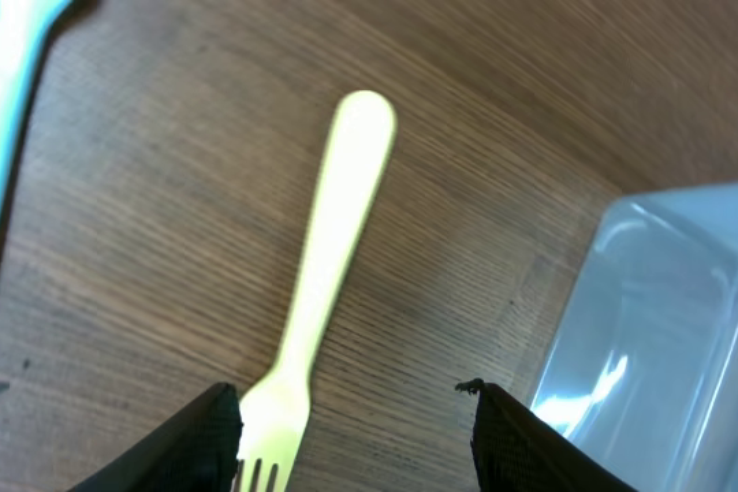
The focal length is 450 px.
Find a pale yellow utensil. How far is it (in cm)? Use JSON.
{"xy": [275, 402], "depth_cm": 15.9}
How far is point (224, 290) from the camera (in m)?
0.15
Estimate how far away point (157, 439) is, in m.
0.07
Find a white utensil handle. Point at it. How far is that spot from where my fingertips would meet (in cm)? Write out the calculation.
Where the fingertips would meet: pixel (355, 404), depth ≈ 9.5 cm
White utensil handle: pixel (364, 122), depth ≈ 16.1 cm
Forward = object depth − fingertip depth = 16.1 − 9.5 = 6.6 cm
Right of the fingertips ≈ 0.2 cm
Down from the fingertips ≈ -7.9 cm
Straight-line distance = √(forward² + right² + down²) = √(6.6² + 0.2² + (-7.9)²) = 10.3 cm
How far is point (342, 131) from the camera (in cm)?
16.1
